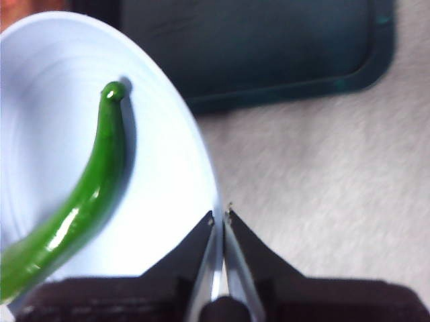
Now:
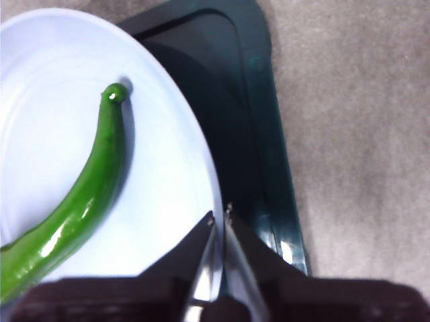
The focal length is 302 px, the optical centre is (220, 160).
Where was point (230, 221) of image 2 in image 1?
on the gripper
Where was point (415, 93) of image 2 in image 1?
out of view
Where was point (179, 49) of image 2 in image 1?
out of view
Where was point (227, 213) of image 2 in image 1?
on the gripper
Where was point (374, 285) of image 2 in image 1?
on the gripper
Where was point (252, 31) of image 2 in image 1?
out of view
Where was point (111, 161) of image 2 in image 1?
moved
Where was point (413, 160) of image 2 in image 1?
out of view
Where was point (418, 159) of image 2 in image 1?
out of view
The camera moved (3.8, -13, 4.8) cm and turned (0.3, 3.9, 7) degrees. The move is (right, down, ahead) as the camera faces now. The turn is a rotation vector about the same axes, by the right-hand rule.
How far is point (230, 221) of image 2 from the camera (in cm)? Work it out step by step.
In image 1: it moves with the camera, so can't triangulate
Estimated depth: about 11.7 cm
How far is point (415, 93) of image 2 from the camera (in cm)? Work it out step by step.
In image 1: out of view, so can't triangulate
Estimated depth: about 11.8 cm
